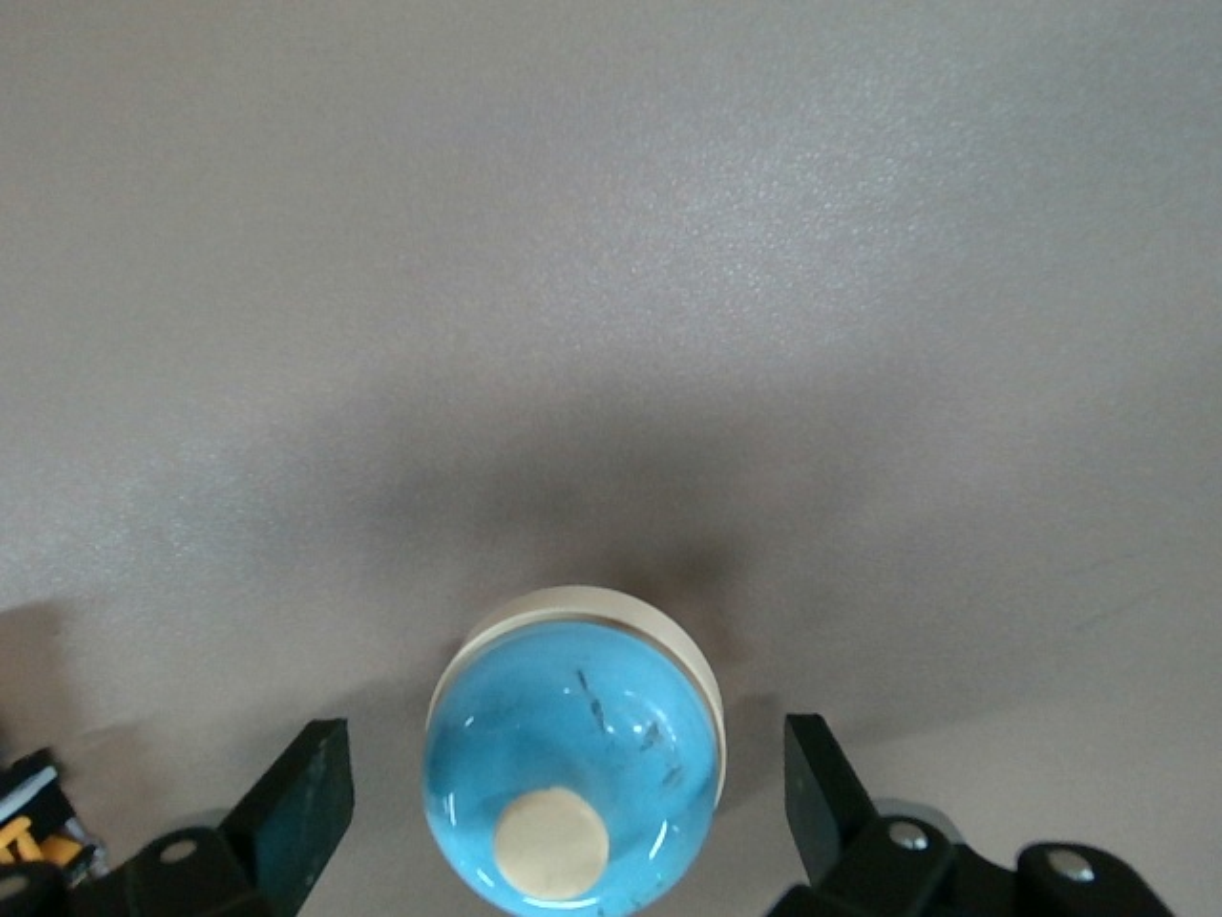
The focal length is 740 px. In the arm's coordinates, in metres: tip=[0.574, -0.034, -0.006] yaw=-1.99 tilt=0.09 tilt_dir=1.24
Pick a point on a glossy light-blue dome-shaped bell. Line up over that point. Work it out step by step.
Glossy light-blue dome-shaped bell: pixel (575, 749)
Going straight down, the gripper lands at: (566, 730)
Error right in the picture ≈ 0.007 m
Error up in the picture ≈ 0.014 m (measured in the arm's xy plane; from this camera angle, the point appears below the landing spot)
Picture right, in the arm's axes = (cos(yaw), sin(yaw)) = (cos(-1.99), sin(-1.99)) = (-0.407, -0.913)
Picture up, in the arm's axes = (-sin(yaw), cos(yaw)) = (0.913, -0.407)
Move = error right × picture right + error up × picture up = 0.007 × (-0.407, -0.913) + 0.014 × (0.913, -0.407) = (0.010, -0.012) m
Target = tip + move = (0.574, -0.034) + (0.010, -0.012) = (0.584, -0.046) m
Distance to move = √(0.010² + (-0.012)²) = 0.016 m
Lined up before moving (within 0.02 m)? 0.016 < 0.02, so yes
